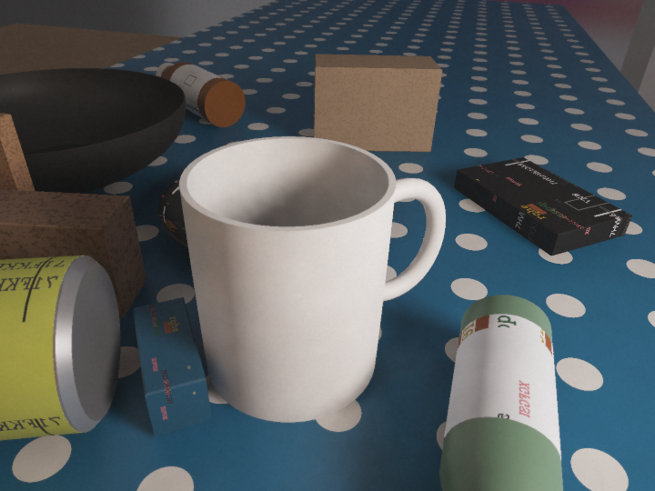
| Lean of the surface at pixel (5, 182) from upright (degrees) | 0 |
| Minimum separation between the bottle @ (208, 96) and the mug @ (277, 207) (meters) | 0.289 |
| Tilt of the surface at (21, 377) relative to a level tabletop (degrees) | 67 |
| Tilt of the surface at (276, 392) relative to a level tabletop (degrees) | 89 |
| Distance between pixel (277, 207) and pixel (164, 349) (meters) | 0.090 |
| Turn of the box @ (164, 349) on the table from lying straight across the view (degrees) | 68 |
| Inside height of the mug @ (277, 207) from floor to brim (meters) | 0.098 |
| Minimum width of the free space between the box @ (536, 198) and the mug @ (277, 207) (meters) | 0.115 |
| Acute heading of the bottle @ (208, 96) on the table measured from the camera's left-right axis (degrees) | 50 |
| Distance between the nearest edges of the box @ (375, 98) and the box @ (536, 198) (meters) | 0.074 |
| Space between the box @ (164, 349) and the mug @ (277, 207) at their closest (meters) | 0.004 |
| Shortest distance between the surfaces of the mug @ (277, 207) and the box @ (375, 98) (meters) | 0.228 |
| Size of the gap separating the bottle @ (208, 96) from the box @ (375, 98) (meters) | 0.077 |
